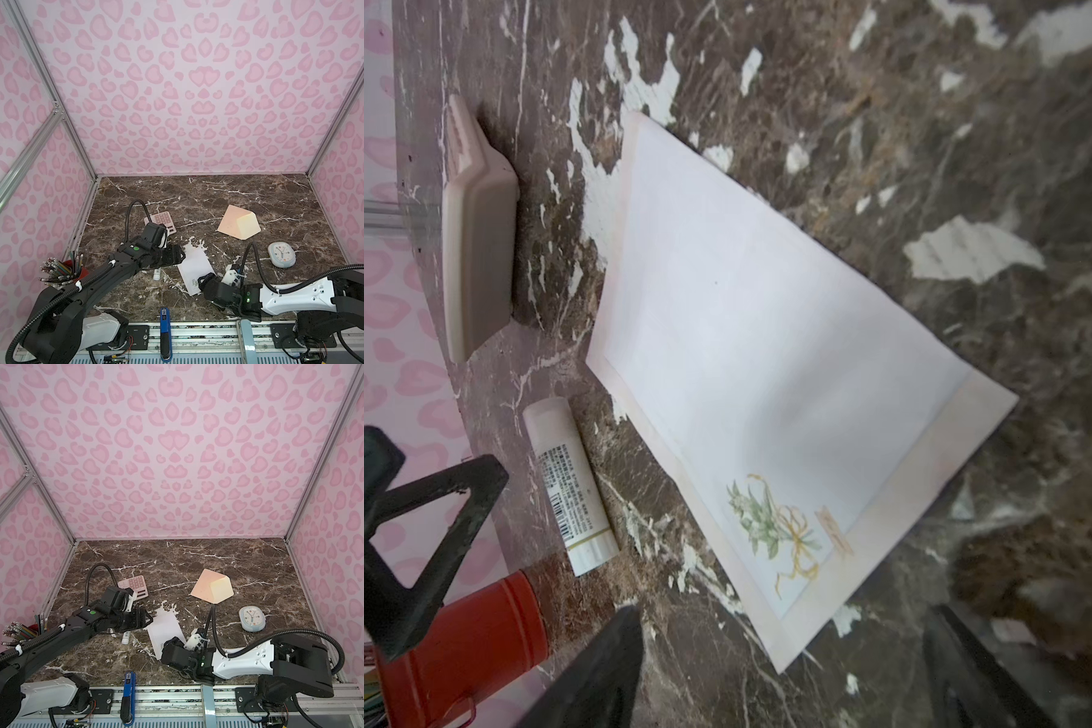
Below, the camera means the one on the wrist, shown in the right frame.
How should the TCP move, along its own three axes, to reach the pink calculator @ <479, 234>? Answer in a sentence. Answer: Expressed in the hand's own frame, the displacement to the pink calculator @ <479, 234> is 17 centimetres left, 4 centimetres up and 18 centimetres forward.
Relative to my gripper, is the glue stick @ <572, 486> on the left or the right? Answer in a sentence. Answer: In this image, the glue stick @ <572, 486> sits on the gripper's left.
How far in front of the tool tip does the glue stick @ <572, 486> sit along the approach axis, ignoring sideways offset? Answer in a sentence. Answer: The forward offset of the glue stick @ <572, 486> from the gripper's fingertips along the gripper's axis is 12 centimetres.
